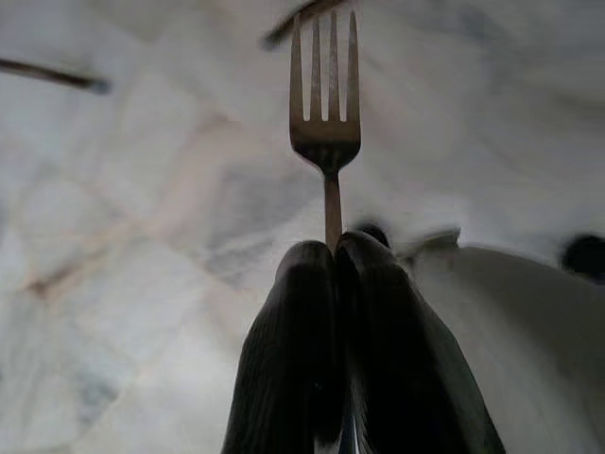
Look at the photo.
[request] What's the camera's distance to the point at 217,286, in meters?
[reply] 0.691 meters.
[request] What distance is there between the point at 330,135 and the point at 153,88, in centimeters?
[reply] Around 77.3 centimeters, point to point.
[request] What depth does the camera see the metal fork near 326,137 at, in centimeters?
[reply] That's 12.1 centimeters.
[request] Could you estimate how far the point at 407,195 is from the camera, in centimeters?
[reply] Close to 62.7 centimeters.
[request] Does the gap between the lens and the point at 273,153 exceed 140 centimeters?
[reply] no
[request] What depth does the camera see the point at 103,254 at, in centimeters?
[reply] I'd say 74.5 centimeters.
